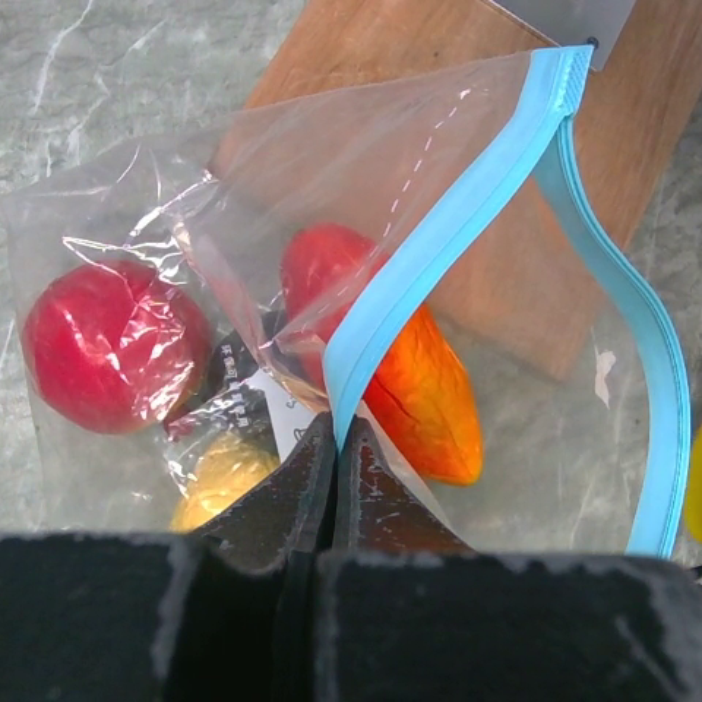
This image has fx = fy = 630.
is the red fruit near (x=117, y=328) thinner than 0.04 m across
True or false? False
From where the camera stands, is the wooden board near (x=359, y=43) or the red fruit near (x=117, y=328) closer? The red fruit
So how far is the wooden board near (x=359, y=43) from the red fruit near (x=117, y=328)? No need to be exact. 20 cm
